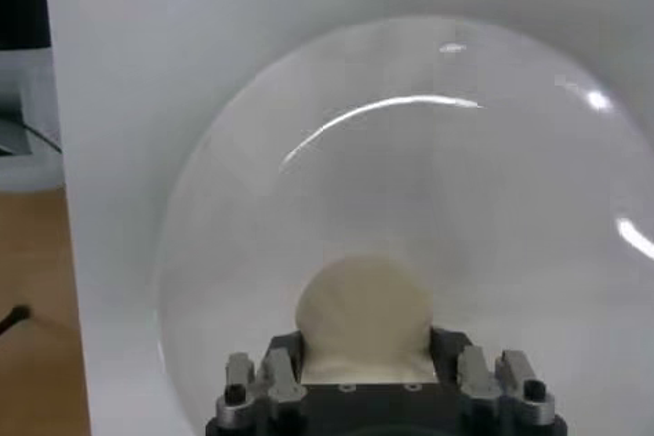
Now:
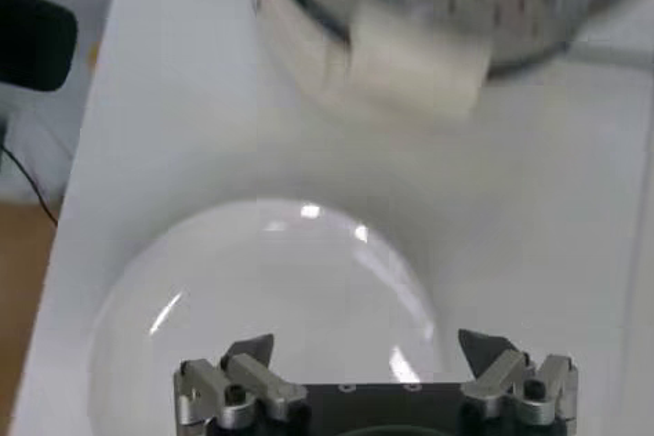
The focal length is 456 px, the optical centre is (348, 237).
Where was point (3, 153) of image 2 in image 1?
[26, 132]
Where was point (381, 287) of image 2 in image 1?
[561, 136]
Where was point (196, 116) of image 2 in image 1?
out of view
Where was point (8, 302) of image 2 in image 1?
hidden
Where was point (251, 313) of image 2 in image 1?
[372, 222]
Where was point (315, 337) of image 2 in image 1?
[474, 236]
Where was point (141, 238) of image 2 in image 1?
[183, 149]
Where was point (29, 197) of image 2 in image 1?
hidden
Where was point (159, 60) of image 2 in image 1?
out of view
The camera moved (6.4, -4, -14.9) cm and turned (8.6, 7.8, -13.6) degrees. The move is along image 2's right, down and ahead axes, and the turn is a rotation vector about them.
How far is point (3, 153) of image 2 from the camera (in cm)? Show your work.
In image 1: (26, 132)
Lens distortion: small
With the camera's turn undone = (26, 132) rotated by (-8.6, -7.8, 13.6) degrees = (-32, 109)
Parallax in y = 109 − 153 = -44 px
Pixels from centre = 109 − 237 = -128 px
Depth = (focal length × move down − pixels from centre × move ahead) ÷ parallax = (456 × (-4) − (-128) × (-14.9)) ÷ (-44) = (-1824 − 1907.2) ÷ (-44) = -3731.2 ÷ (-44) = 84.8 cm
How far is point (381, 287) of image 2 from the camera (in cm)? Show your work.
In image 1: (561, 136)
Lens distortion: small
With the camera's turn undone = (561, 136) rotated by (-8.6, -7.8, 13.6) degrees = (496, 251)
Parallax in x = 496 − 381 = 115 px
Pixels from centre = 496 − 348 = 148 px
Depth = (focal length × move right − pixels from centre × move ahead) ÷ parallax = (456 × 6.4 − 148 × (-14.9)) ÷ 115 = (2918.4 − (-2205.2)) ÷ 115 = 5123.6 ÷ 115 = 44.6 cm
